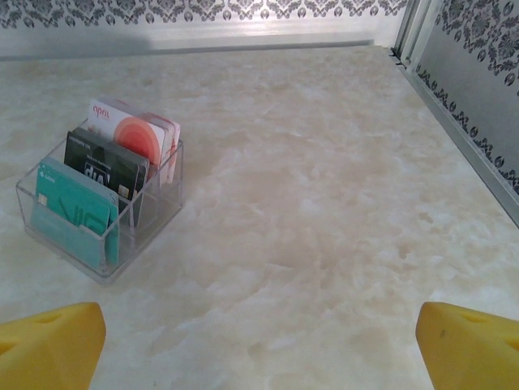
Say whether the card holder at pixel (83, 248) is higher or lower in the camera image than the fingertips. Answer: Higher.
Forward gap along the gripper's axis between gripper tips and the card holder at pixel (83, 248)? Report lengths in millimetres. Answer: 134 mm.
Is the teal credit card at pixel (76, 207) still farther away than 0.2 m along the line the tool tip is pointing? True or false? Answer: False.
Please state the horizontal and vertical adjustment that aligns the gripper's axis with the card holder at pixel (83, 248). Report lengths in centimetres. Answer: 13.5 cm to the left, then 6.8 cm down.
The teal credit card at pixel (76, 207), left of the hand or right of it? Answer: Left.
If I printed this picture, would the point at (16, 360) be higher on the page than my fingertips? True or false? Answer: False.
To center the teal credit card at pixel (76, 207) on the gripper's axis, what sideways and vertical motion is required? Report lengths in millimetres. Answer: 145 mm to the left, then 43 mm down.
